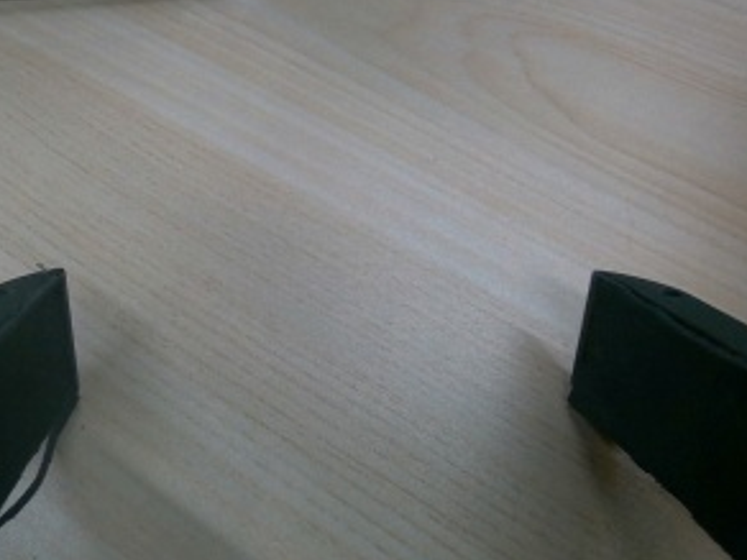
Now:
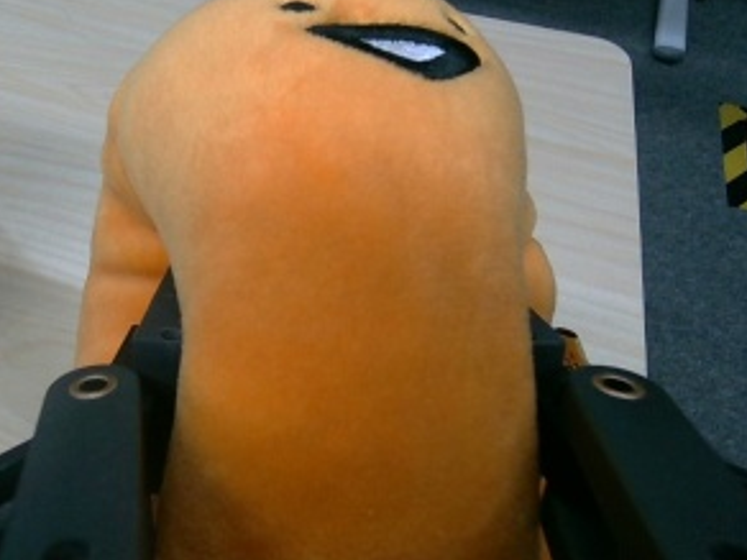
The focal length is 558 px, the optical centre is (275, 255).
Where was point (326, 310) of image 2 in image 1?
out of view
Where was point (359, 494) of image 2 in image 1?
out of view
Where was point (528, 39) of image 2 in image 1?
out of view
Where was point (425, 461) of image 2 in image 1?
out of view
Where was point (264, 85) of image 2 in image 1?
out of view
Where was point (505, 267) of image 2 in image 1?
out of view
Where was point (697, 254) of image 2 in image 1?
out of view
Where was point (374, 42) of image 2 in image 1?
out of view
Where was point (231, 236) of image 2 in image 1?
out of view
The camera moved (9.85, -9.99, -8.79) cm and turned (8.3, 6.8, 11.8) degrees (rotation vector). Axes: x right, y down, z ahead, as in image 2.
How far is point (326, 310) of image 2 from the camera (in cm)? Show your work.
In image 1: out of view, so can't triangulate
Depth ≈ 6.5 cm
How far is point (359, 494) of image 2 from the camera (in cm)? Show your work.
In image 1: out of view, so can't triangulate
Depth ≈ 6.5 cm
